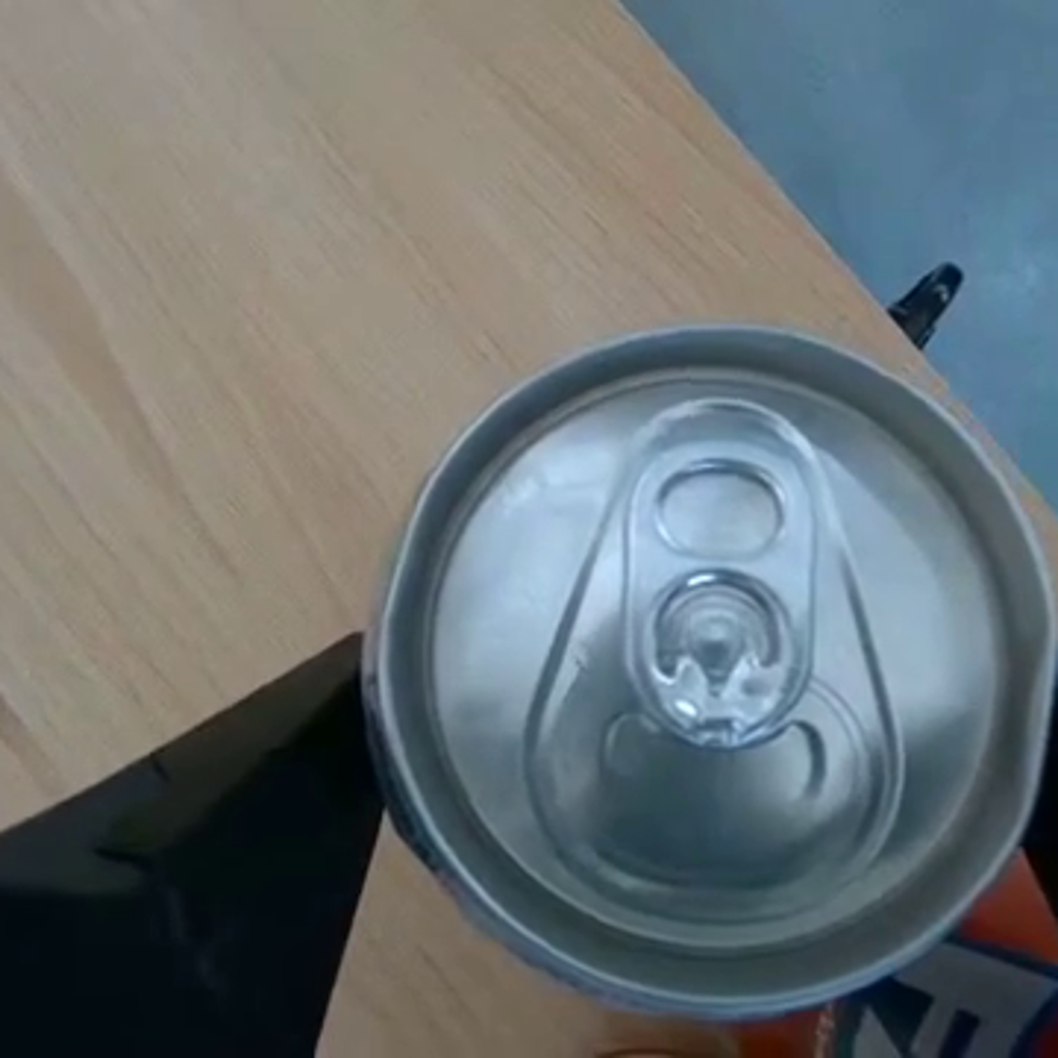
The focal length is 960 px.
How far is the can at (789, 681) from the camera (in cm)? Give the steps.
Physical size ≈ 6.2 cm
Edge pixels: (376, 618), (1044, 720)
Size in pixels = √((1044 - 376)² + (720 - 618)²) = 676 px
Depth = focal length × physical size / size in pixels = 960 × 6.2 / 676 = 8.8 cm
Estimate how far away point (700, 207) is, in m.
0.214
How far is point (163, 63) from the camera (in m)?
0.204
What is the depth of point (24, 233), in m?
0.196
